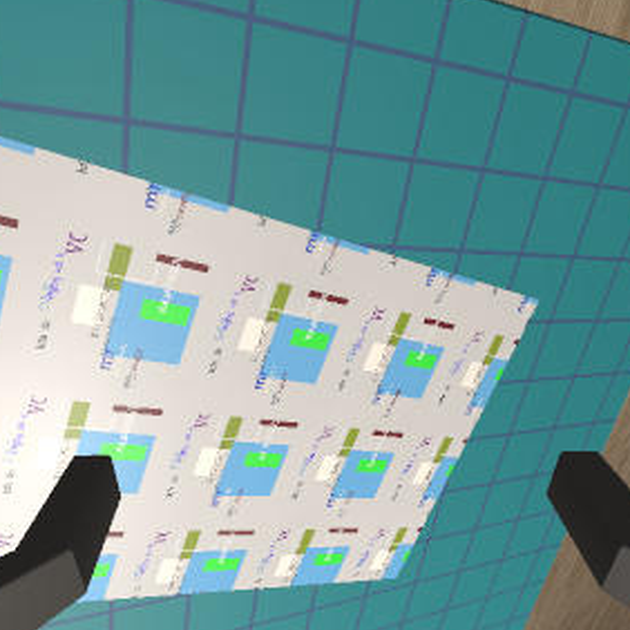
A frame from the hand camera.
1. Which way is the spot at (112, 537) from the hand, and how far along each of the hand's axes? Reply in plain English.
In the tool frame, the spot at (112, 537) is offset from the fingertips by 0.09m to the left, 0.12m down and 0.07m forward.
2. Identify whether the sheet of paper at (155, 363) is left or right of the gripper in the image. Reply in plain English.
To line up with the sheet of paper at (155, 363), the gripper must shift left.
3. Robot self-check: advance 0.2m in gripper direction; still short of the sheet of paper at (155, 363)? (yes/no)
no
